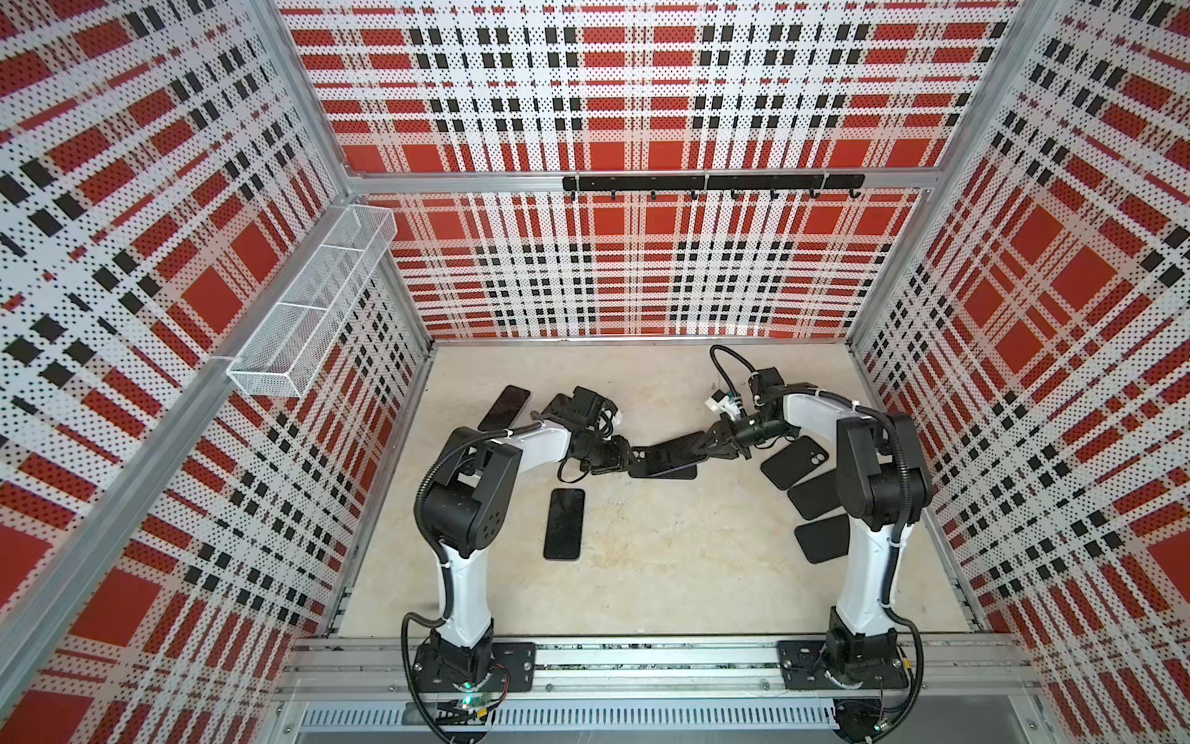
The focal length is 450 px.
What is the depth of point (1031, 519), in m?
0.742
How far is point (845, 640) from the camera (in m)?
0.660
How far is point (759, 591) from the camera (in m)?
0.831
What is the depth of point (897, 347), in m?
1.099
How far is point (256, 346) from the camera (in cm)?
66.2
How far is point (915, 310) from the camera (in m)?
1.030
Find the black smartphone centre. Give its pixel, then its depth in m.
(563, 541), 0.883 m
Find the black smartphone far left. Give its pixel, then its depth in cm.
(512, 400), 111.7 cm
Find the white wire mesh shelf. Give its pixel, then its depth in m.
(281, 358), 0.692 m
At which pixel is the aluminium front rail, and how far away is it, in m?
(625, 684), 0.741 m
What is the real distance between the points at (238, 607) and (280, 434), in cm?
25.9
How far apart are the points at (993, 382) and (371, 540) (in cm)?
120.7
